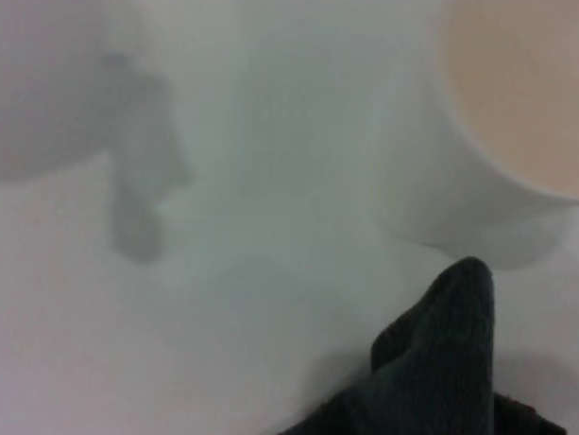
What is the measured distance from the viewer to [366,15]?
26.6 centimetres

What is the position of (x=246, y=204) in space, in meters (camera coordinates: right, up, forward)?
(-0.017, 0.005, 0.220)

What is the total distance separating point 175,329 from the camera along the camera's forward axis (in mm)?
200

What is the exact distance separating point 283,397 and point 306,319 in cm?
2.8

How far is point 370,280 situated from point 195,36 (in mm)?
128

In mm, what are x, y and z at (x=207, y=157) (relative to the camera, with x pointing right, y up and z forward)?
(-33, 24, 227)

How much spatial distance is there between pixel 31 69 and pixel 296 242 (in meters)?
0.128

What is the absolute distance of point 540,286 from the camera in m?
0.240

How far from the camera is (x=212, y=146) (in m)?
0.230

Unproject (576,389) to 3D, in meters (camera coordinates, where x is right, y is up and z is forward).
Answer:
(0.111, -0.066, 0.222)

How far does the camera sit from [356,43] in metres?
0.260

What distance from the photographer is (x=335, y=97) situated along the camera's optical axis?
0.249 meters

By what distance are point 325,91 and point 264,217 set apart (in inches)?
2.65

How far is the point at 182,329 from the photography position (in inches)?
7.89

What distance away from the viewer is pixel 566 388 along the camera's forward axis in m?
0.221

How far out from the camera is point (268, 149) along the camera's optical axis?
234 mm

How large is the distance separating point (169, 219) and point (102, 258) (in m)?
0.027

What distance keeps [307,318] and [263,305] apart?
0.66 inches
